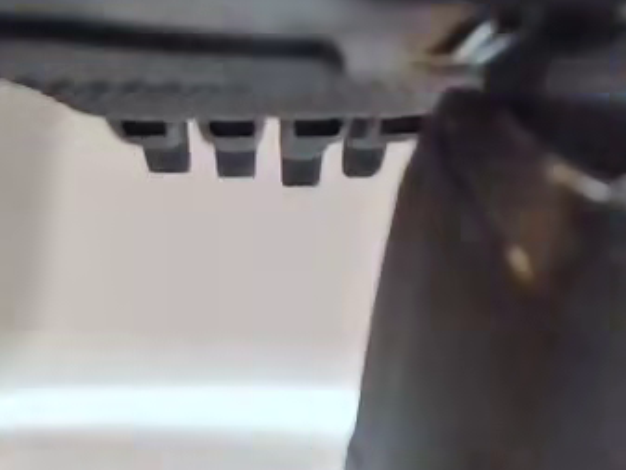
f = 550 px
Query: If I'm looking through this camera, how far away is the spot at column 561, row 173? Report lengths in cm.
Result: 5.2 centimeters
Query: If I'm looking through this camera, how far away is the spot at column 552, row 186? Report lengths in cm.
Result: 5.2 centimeters
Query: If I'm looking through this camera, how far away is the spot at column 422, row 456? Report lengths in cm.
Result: 6.9 centimeters
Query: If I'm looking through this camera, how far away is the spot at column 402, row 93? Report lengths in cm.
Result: 7.1 centimeters
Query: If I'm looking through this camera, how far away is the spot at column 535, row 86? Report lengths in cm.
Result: 6.2 centimeters
